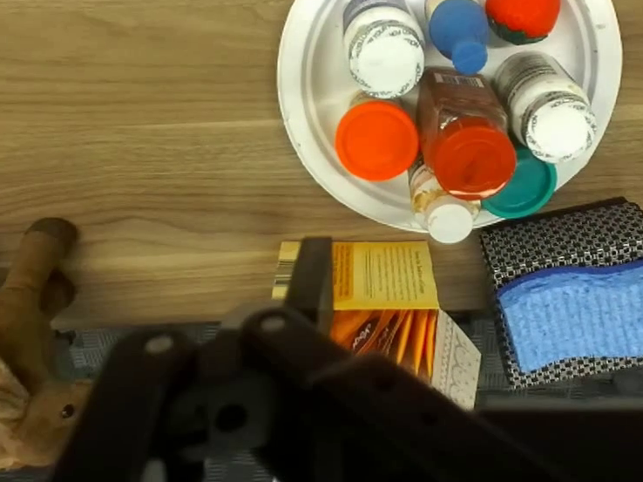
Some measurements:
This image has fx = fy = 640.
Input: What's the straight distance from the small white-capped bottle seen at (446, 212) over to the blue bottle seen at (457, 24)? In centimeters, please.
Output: 10.6 cm
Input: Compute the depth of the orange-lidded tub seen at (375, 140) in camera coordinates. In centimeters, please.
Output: 38.8 cm
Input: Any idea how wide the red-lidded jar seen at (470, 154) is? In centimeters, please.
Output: 5.0 cm
